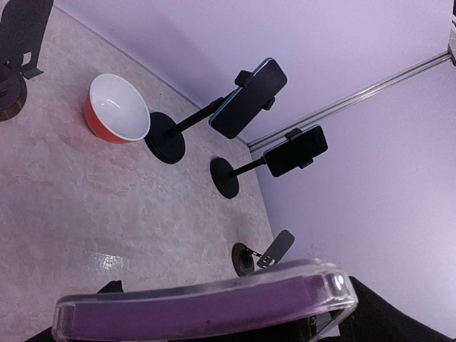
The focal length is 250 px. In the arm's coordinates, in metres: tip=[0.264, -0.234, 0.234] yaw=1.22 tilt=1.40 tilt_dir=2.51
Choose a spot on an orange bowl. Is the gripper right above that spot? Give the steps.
Orange bowl: pixel (116, 110)
Spot straight below the gripper: (44, 310)
Gap right in the picture ≈ -0.025 m, ignoring height (the point only appears right of the landing spot because of the viewpoint)
Gap up in the picture ≈ 0.304 m
Picture right, in the arm's axes = (cos(yaw), sin(yaw)) = (cos(1.22), sin(1.22)) = (0.344, 0.939)
Picture up, in the arm's axes = (-sin(yaw), cos(yaw)) = (-0.939, 0.344)
Move = gap right × picture right + gap up × picture up = -0.025 × (0.344, 0.939) + 0.304 × (-0.939, 0.344) = (-0.294, 0.081) m
Target = tip + move = (0.264, -0.234) + (-0.294, 0.081) = (-0.030, -0.153) m
Length of the move = √((-0.294)² + 0.081²) = 0.305 m
Lined up (within 0.02 m)? 0.305 ≥ 0.02, so no
